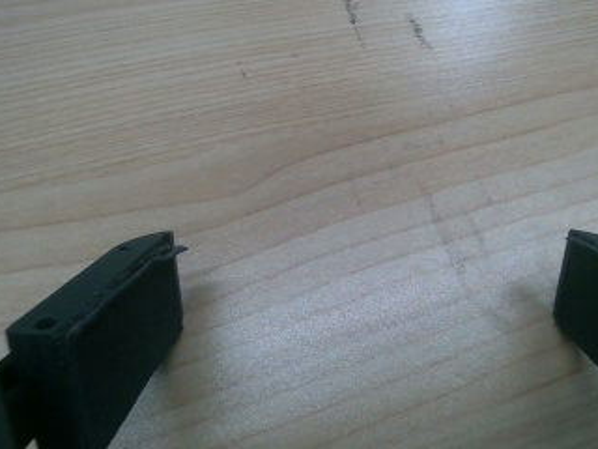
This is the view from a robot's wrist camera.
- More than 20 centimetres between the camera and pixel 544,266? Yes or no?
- No
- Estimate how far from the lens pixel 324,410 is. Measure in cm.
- 9.0 centimetres
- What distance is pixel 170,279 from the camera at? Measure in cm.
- 8.4 centimetres
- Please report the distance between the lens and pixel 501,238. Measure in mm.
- 104 millimetres
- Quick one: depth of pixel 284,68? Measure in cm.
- 13.7 centimetres
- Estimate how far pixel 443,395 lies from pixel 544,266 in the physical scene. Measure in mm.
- 43 millimetres
